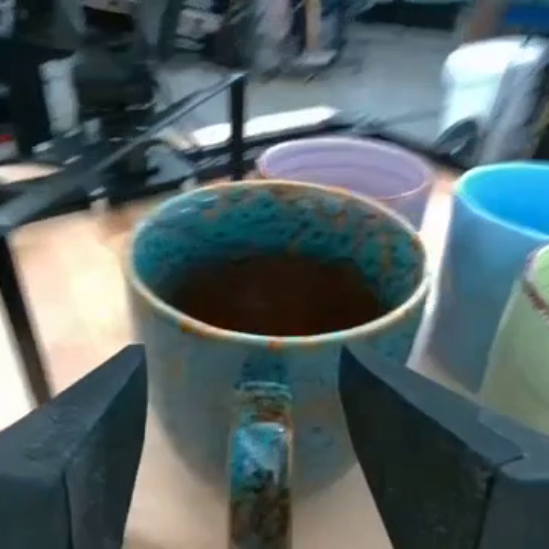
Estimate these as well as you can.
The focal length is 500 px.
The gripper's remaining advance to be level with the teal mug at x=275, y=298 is 103mm.
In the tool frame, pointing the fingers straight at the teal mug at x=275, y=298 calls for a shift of 21mm right and 29mm down.
